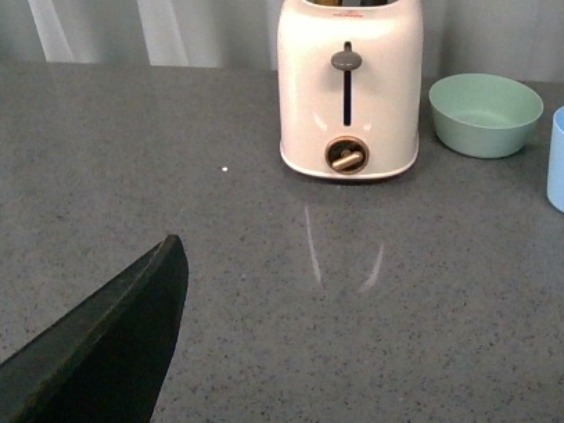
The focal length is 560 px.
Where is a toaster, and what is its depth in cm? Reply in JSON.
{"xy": [348, 58], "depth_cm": 44.0}
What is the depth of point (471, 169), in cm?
55.8
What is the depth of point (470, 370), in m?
0.36
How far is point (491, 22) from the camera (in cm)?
70.3
